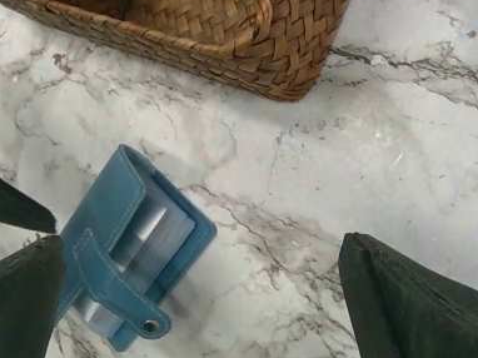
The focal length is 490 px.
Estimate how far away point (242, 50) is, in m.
0.209
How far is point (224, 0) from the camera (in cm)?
30.4
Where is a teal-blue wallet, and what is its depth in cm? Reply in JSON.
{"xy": [100, 218], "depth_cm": 27.6}
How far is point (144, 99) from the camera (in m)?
0.325
